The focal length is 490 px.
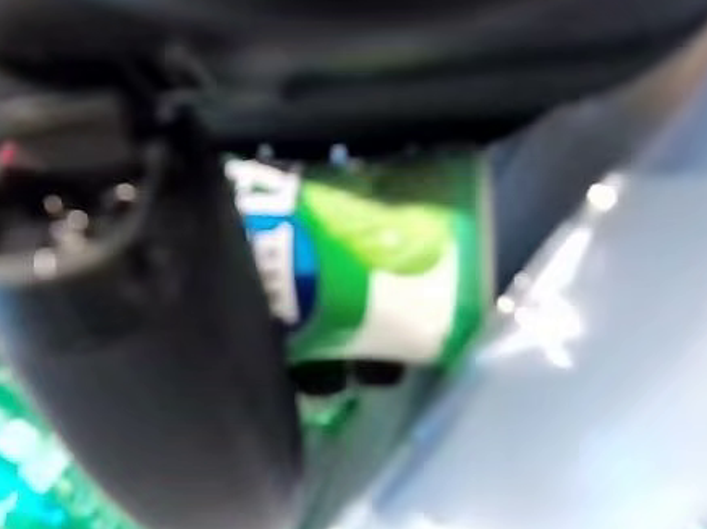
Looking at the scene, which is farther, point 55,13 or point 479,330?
point 479,330

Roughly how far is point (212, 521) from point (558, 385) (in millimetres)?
65

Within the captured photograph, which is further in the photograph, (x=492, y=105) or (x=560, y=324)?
(x=560, y=324)

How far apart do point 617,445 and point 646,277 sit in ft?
0.07

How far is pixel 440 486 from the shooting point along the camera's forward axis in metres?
0.07

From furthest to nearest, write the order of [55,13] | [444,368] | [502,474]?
[444,368], [502,474], [55,13]

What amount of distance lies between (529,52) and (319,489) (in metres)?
0.18

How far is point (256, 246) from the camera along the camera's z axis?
0.09 meters

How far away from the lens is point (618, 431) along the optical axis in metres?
0.06

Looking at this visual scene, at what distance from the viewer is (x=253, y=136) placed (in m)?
0.07

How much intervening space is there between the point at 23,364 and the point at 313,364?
0.170ft

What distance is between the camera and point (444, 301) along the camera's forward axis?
8.6cm

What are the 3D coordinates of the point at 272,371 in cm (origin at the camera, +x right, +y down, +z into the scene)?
(-1.3, 1.7, 7.8)

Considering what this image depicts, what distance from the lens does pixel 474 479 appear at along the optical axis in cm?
6.7

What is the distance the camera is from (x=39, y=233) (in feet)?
0.20

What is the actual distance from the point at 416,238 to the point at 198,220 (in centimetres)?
3.9

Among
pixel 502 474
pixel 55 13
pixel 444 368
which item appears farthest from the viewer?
pixel 444 368

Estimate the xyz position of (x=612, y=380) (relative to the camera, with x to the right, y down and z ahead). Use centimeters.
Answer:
(3.3, 1.5, 6.1)

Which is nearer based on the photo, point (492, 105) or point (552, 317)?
point (492, 105)

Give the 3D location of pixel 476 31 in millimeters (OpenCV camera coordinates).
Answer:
(12, -23, 47)

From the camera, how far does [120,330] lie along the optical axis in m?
0.06

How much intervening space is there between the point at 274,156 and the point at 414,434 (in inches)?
2.42

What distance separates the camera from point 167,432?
74mm
